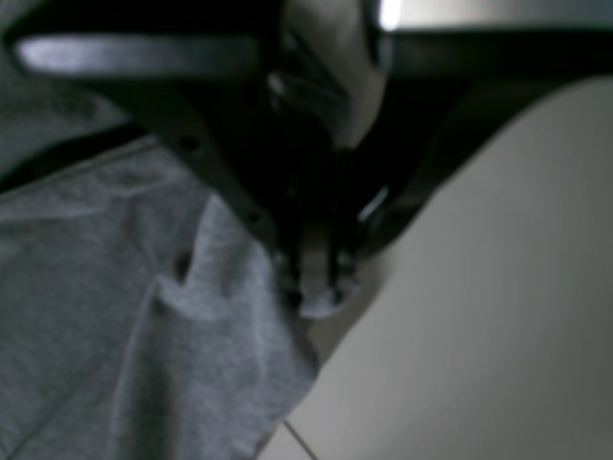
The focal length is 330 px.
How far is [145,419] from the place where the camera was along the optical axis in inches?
6.09

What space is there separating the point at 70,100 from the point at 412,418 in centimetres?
19.2

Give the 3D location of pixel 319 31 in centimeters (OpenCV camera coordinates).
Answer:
(0.5, -8.1, 13.7)

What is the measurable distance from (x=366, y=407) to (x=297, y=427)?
0.109ft

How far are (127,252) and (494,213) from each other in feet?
0.530

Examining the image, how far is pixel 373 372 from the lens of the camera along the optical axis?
154 millimetres

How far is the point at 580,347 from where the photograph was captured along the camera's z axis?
151 millimetres

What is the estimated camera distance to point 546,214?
0.478 feet

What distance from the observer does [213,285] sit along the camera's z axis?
0.450 feet

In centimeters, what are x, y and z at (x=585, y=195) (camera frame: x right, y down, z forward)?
(12.3, -1.5, 14.4)

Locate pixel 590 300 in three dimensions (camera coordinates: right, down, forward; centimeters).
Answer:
(12.9, 3.2, 14.9)

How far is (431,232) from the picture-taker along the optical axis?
14.7cm

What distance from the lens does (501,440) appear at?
15.6 cm

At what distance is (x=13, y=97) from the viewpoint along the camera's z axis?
0.129m

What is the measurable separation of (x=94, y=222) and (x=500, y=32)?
0.153m

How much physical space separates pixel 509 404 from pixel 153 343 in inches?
6.42

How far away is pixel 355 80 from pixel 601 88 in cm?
10.5

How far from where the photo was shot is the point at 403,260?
0.149 meters
